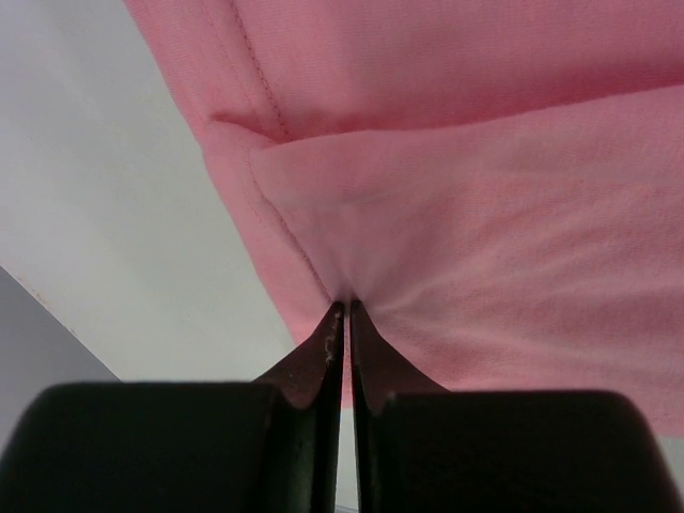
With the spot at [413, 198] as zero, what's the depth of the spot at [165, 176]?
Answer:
2.7 cm
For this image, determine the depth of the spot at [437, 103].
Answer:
9.6 cm
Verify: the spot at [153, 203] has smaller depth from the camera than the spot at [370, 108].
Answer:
No
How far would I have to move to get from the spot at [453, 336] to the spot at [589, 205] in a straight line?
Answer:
6.3 cm
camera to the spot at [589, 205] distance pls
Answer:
9.7 cm
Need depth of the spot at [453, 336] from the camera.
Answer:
14.3 cm
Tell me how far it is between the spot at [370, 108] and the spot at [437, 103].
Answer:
1.6 cm
